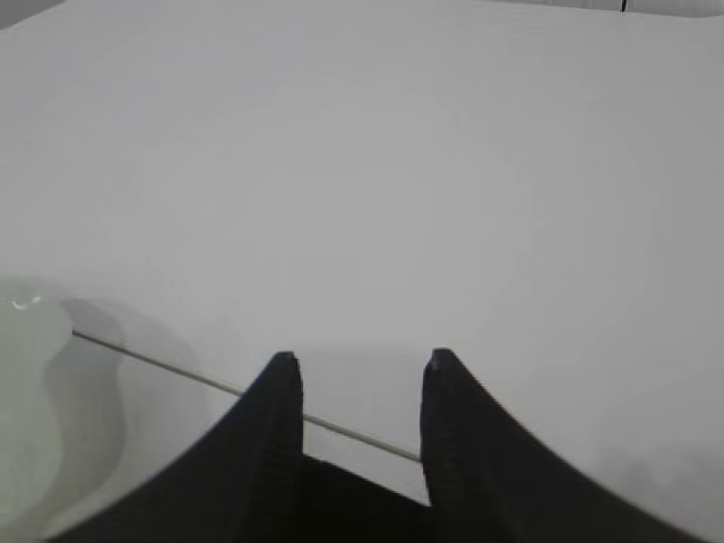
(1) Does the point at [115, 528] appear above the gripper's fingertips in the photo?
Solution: no
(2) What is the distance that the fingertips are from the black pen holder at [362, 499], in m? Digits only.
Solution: 0.036
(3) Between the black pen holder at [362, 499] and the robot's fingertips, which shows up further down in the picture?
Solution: the black pen holder at [362, 499]
